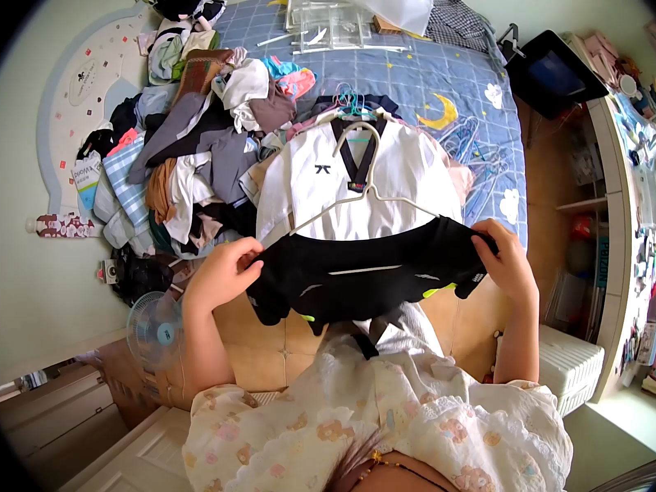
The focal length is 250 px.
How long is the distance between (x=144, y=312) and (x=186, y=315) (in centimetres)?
97.1

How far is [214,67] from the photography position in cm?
89.6

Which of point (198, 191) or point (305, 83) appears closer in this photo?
point (198, 191)

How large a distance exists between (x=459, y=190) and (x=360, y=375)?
0.74 m

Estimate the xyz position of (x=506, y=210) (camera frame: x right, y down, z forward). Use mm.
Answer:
(745, -153, 857)

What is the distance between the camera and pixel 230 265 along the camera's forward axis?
32.5 centimetres

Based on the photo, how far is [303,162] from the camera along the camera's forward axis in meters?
0.79

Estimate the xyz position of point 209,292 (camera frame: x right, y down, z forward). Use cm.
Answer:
(-16.2, 6.3, 31.2)

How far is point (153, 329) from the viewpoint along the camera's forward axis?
3.415 ft

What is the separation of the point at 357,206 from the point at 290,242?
506mm

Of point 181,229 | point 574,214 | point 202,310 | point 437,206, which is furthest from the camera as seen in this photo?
point 574,214

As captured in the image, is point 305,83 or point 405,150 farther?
point 305,83

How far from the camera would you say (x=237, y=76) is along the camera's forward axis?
77.8cm

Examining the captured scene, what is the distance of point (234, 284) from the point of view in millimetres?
334

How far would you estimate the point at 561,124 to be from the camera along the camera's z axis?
94.3 centimetres

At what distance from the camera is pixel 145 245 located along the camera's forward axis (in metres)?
0.95

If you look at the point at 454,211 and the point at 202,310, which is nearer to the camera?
the point at 202,310

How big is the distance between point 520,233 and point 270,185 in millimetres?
1037

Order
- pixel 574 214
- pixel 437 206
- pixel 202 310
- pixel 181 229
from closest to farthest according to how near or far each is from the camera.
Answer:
pixel 202 310 → pixel 437 206 → pixel 181 229 → pixel 574 214

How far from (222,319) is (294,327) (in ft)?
1.54

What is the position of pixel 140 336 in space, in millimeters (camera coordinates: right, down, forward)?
(-900, 425, 897)

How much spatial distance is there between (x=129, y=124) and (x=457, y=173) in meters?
1.54

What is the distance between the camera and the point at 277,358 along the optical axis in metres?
1.40
